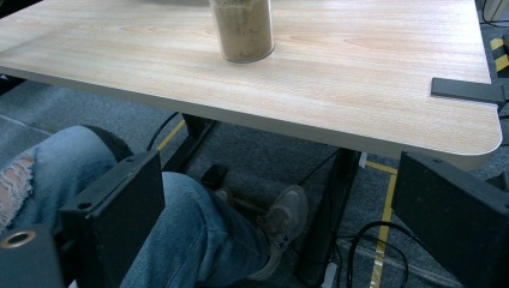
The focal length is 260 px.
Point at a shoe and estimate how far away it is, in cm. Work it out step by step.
Pixel: (281, 225)
Edges: (257, 220), (289, 243)
Size in pixels = √((289 − 257)² + (243 − 220)²) = 39 px
Real size ≈ 8.6 cm
Distance = focal length × real size ÷ size in pixels = 260 × 8.6 ÷ 39 = 57.3 cm
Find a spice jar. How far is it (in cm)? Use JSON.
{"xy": [240, 15], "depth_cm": 21.3}
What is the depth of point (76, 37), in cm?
36.0
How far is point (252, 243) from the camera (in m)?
0.375
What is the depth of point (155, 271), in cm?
20.8
